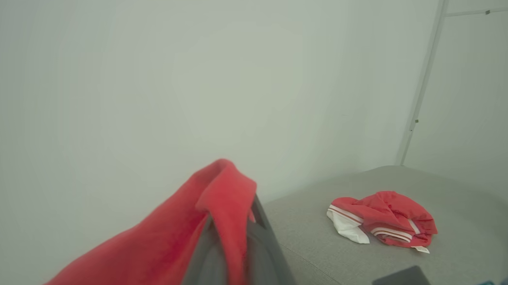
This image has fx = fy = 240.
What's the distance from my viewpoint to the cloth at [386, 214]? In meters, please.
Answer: 0.502
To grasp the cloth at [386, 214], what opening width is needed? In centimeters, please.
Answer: 11.5
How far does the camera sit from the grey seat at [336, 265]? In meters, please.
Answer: 0.478
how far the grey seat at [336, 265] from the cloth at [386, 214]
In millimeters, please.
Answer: 155
